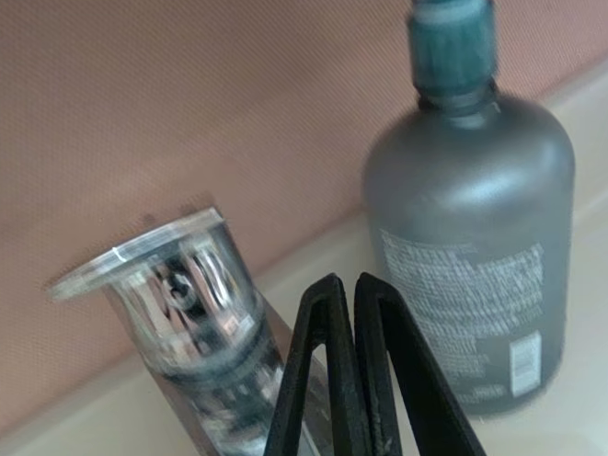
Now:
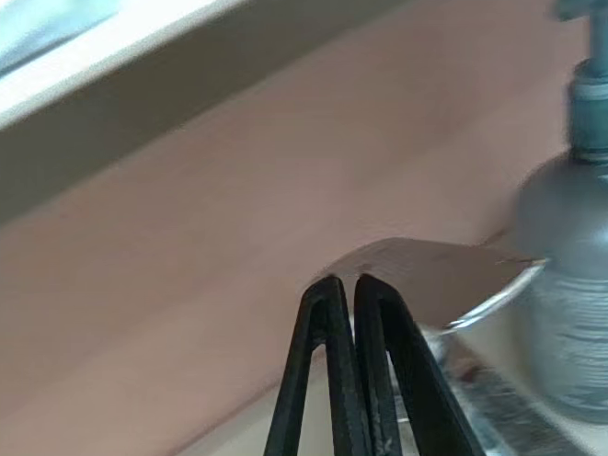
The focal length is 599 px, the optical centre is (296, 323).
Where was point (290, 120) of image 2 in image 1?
[87, 48]
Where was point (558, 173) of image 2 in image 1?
[405, 125]
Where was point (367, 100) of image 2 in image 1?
[189, 31]
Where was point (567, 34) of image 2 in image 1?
out of view
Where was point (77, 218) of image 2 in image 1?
out of view
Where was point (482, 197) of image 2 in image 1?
[346, 159]
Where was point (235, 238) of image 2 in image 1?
[28, 193]
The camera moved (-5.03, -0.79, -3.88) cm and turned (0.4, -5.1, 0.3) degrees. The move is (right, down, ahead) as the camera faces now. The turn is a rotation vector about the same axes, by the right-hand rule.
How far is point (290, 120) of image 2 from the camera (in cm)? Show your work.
In image 1: (87, 48)
Lens distortion: small
Corrected for the turn = (87, 48) rotated by (-0.4, 5.1, -0.3) degrees = (144, 61)
Shift in x = 144 - 290 = -146 px
Pixels from centre = 144 - 296 = -152 px
Depth = (focal length * move right - pixels from centre * move ahead) / shift = (599 * (-5.03) - (-152) * (-3.88)) / (-146) = (-3012.97 - 589.76) / (-146) = -3602.73 / (-146) = 24.7 cm
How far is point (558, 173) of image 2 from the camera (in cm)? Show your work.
In image 1: (405, 125)
Lens distortion: small
Corrected for the turn = (405, 125) rotated by (-0.4, 5.1, -0.3) degrees = (460, 125)
Shift in x = 460 - 558 = -98 px
Pixels from centre = 460 - 296 = 164 px
Depth = (focal length * move right - pixels from centre * move ahead) / shift = (599 * (-5.03) - 164 * (-3.88)) / (-98) = (-3012.97 - (-636.32)) / (-98) = -2376.65 / (-98) = 24.3 cm
